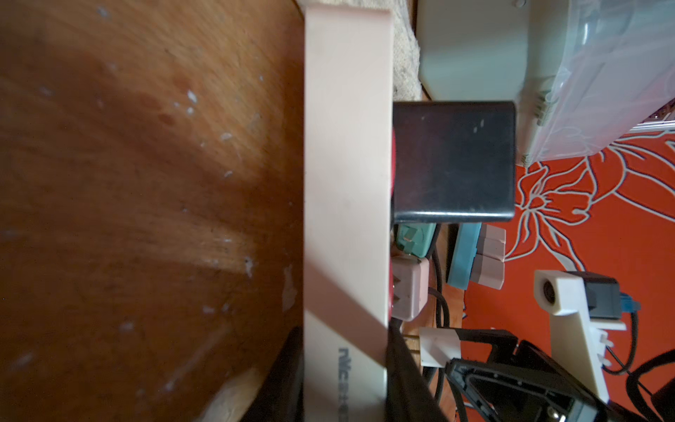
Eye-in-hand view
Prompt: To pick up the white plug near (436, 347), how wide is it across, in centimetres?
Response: 3.9 centimetres

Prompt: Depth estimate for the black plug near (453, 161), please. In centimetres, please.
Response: 9.6 centimetres

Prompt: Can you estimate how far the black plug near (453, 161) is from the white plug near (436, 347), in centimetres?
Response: 19.4 centimetres

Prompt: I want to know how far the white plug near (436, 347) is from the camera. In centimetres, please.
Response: 22.1 centimetres

